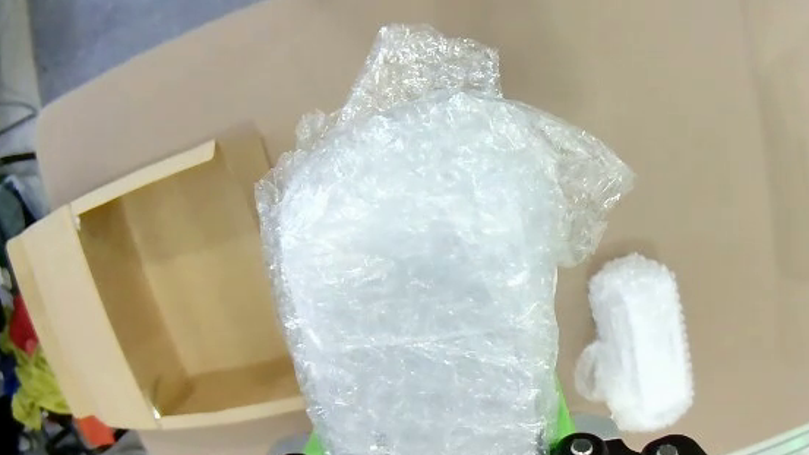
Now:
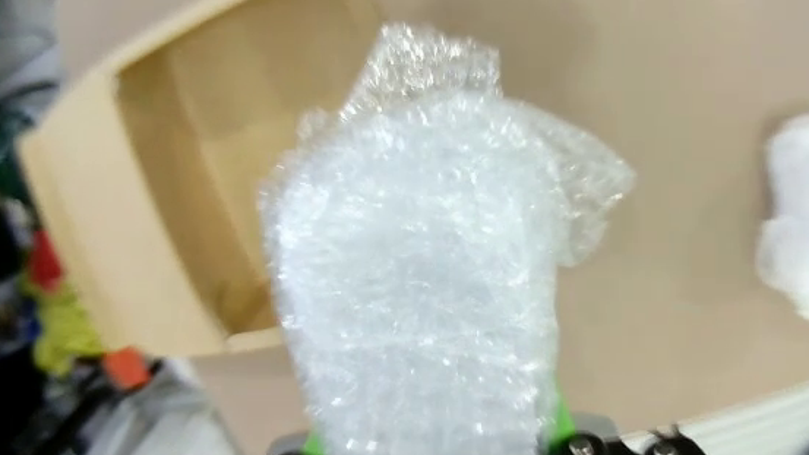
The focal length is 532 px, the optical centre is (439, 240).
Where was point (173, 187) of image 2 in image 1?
[121, 301]
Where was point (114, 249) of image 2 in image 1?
[78, 342]
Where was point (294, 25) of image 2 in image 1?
[211, 182]
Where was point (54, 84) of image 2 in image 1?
[37, 158]
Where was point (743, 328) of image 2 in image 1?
hidden
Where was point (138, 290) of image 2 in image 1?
[95, 374]
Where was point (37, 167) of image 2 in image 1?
[20, 268]
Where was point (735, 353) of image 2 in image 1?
hidden
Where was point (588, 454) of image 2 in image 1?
on the gripper
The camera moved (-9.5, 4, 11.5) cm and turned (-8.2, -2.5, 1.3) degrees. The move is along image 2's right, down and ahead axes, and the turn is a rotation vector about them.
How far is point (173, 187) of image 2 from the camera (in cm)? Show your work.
Same point in image 1: (121, 301)
Lens distortion: too large to triangulate
Depth by eye ≈ 37.0 cm
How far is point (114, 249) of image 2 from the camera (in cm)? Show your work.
Same point in image 1: (78, 342)
Lens distortion: too large to triangulate
Depth by eye ≈ 38.2 cm
